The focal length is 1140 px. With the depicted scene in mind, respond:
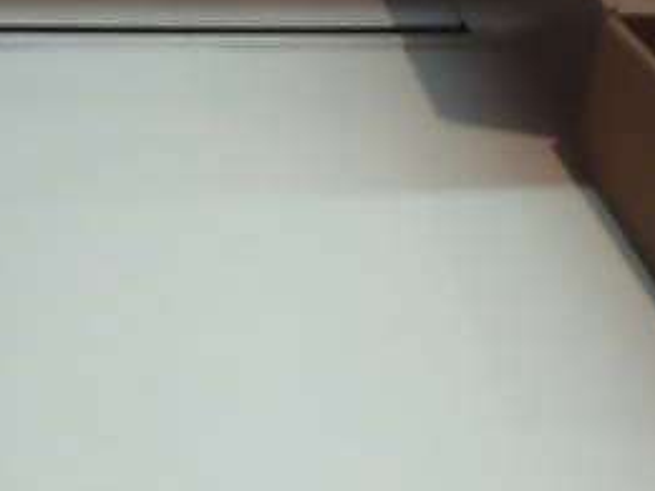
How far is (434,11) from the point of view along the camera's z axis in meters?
0.637

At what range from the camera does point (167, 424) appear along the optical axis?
0.328 m

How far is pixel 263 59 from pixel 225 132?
0.274ft

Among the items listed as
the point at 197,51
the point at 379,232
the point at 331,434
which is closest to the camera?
the point at 331,434

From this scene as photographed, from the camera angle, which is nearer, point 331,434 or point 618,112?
point 331,434

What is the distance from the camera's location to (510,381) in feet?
1.173

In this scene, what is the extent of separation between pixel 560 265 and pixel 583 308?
0.092 feet

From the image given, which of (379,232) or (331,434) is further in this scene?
(379,232)

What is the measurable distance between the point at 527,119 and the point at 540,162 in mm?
41

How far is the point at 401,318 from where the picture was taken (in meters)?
0.384

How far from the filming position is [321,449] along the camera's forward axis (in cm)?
32.3

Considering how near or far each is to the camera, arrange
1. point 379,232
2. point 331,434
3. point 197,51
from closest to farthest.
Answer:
point 331,434
point 379,232
point 197,51

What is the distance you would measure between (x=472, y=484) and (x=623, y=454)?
4.9cm

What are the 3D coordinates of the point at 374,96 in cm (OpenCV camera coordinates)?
(2.1, -6.7, 53.7)

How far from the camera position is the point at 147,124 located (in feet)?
1.633

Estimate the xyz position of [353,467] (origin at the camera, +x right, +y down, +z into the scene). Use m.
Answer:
(0.008, 0.062, 0.318)

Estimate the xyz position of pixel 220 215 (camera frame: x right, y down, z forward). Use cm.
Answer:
(-4.1, -1.1, 43.5)

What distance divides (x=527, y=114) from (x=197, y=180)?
0.532 feet

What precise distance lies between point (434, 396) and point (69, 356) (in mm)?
114

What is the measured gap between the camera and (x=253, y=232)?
1.395ft

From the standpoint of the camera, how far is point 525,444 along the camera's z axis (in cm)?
33.2

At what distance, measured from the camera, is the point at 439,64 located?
0.575 meters
